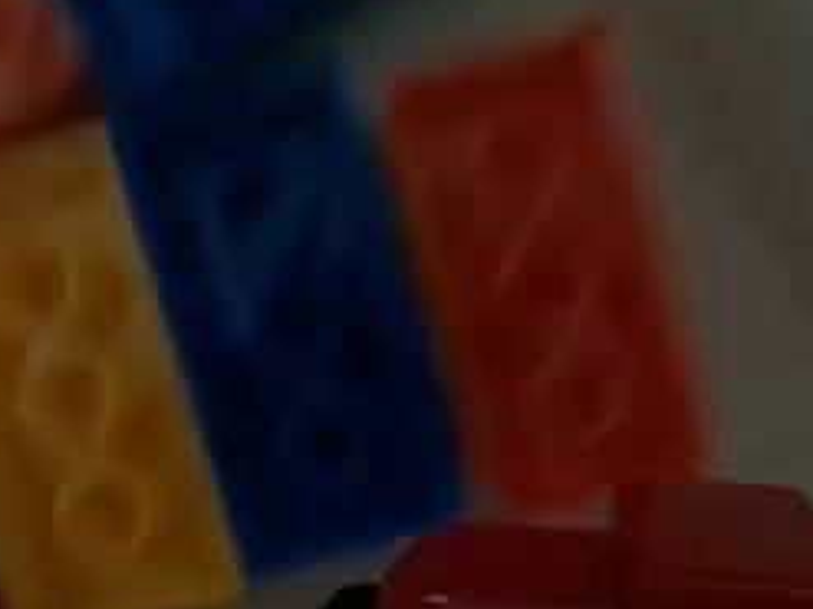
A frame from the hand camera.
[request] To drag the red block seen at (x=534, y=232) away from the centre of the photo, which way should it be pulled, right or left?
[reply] right
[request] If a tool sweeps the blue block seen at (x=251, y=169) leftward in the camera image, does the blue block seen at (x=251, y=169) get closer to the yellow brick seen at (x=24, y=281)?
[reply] yes
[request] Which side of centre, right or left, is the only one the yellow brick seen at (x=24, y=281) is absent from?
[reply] right
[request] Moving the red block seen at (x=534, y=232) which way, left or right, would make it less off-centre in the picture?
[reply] left
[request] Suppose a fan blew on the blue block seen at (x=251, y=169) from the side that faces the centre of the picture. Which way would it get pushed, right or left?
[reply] left
